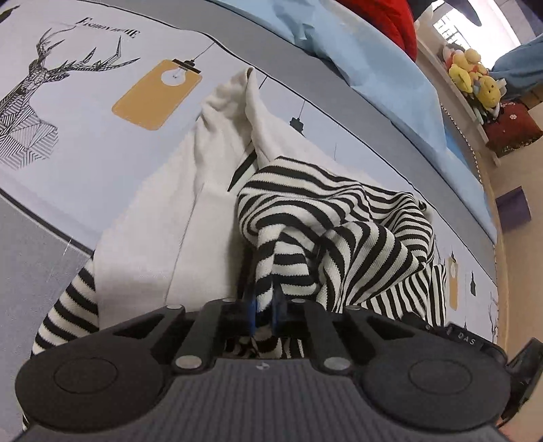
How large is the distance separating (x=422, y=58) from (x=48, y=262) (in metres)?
1.275

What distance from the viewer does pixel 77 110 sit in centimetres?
17.9

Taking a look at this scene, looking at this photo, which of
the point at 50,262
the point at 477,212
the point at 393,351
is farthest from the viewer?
the point at 477,212

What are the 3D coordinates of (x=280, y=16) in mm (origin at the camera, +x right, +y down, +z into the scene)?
(32, -421, 371)

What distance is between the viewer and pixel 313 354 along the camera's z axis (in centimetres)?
6.5

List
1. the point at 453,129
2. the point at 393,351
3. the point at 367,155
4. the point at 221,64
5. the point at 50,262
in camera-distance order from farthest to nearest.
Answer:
the point at 453,129, the point at 367,155, the point at 221,64, the point at 50,262, the point at 393,351

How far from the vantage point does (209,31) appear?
0.986 ft

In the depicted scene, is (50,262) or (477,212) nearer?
(50,262)

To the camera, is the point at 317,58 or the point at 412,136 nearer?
the point at 317,58

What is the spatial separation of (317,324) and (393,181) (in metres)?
0.388

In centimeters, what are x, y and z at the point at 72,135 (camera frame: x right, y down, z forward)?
(-17.8, -8.6, 17.3)

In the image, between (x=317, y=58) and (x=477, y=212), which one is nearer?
(x=317, y=58)

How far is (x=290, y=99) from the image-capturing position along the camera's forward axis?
32.8 centimetres

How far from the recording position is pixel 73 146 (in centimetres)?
17.1

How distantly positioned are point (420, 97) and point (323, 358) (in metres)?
0.607

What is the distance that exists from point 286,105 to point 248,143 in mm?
123

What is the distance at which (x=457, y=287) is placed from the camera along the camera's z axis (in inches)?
16.80

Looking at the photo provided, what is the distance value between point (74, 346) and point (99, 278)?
122mm

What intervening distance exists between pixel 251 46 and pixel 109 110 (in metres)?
0.262

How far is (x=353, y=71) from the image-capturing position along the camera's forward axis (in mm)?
425

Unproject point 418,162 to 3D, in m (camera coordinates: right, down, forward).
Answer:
(0.351, -0.150, 0.484)

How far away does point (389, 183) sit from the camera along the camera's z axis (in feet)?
1.254

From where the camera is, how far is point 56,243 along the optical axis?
0.148 metres
